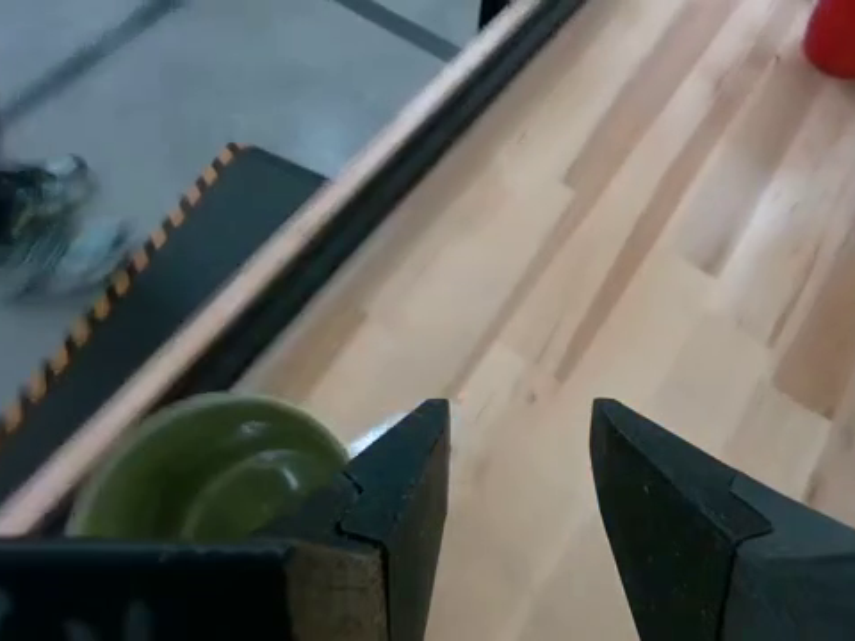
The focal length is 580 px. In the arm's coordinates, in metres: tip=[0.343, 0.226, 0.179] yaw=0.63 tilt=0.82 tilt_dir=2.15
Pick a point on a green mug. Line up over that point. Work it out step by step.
Green mug: pixel (216, 465)
Spot straight below the gripper: (476, 544)
Gap right in the picture: about -0.118 m
Gap up in the picture: about 0.028 m
Picture right, in the arm's axes = (cos(yaw), sin(yaw)) = (cos(0.63), sin(0.63)) = (0.808, 0.589)
Picture up, in the arm's axes = (-sin(yaw), cos(yaw)) = (-0.589, 0.808)
Move = gap right * picture right + gap up * picture up = -0.118 * (0.808, 0.589) + 0.028 * (-0.589, 0.808) = (-0.112, -0.047) m
Goal = tip + move = (0.343, 0.226) + (-0.112, -0.047) = (0.231, 0.179) m
Distance to move = sqrt((-0.112)^2 + (-0.047)^2) = 0.121 m
Lined up before moving (within 0.02 m)? 0.121 >= 0.02, so no
